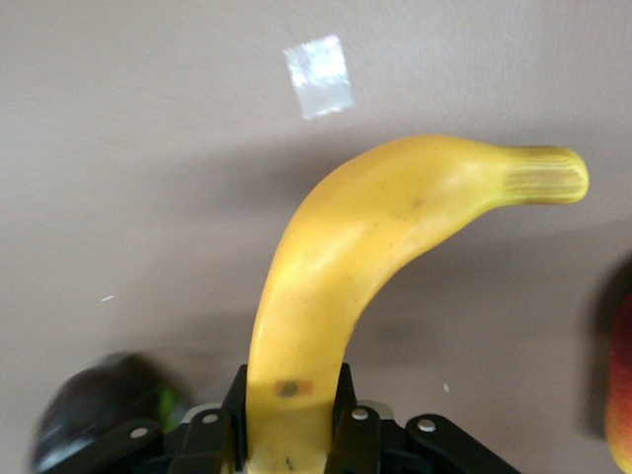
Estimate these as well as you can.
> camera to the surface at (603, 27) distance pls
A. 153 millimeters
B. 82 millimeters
A
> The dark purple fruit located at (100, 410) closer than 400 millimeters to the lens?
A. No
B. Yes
B
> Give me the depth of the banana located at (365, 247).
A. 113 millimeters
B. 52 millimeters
A
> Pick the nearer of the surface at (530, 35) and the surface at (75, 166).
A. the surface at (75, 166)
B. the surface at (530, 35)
B
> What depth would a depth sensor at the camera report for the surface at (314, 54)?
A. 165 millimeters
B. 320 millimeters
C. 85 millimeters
A
